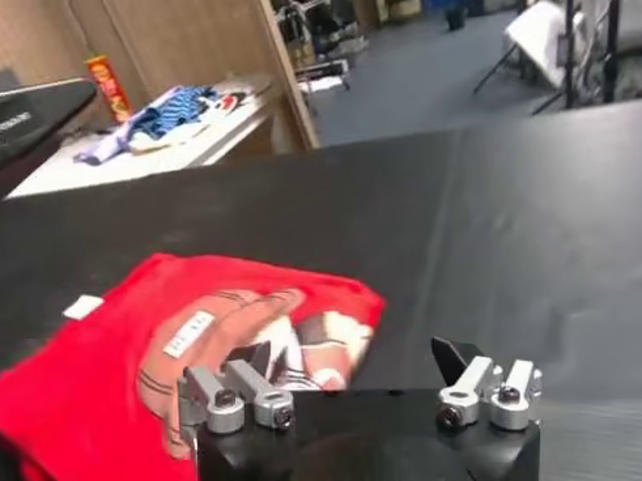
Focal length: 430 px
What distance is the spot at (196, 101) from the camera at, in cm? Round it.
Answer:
105 cm
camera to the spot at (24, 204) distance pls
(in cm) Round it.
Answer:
89 cm
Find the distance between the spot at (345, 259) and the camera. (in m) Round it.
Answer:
0.40 m
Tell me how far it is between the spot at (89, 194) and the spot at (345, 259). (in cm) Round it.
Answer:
63 cm
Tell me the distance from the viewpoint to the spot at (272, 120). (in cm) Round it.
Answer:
127 cm
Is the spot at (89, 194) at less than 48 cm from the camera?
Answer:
no
